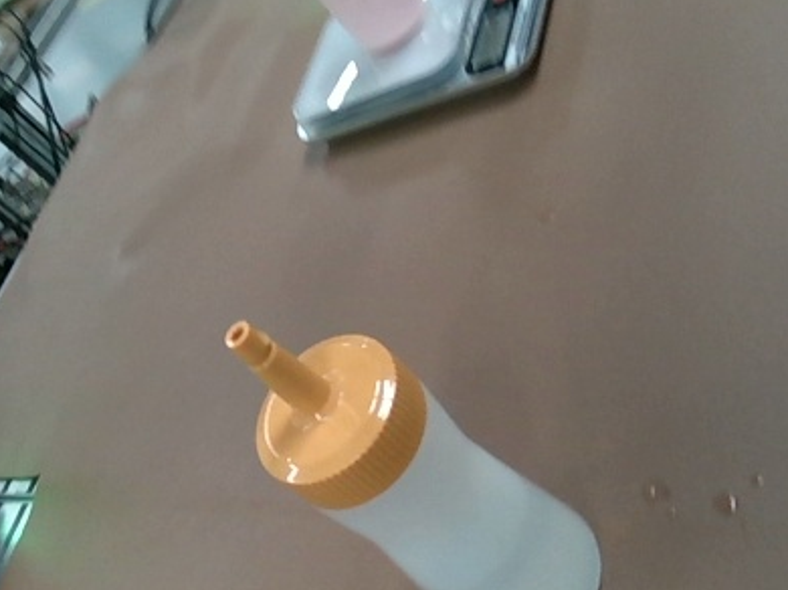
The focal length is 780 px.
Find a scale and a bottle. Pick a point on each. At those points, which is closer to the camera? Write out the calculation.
Scale: at (479, 35), depth ≈ 56.0 cm
Bottle: at (358, 439), depth ≈ 22.3 cm
Compare the depths: 22.3 < 56.0
Answer: bottle
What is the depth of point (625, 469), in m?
0.345
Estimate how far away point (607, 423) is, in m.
0.361
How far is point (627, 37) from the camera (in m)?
0.498
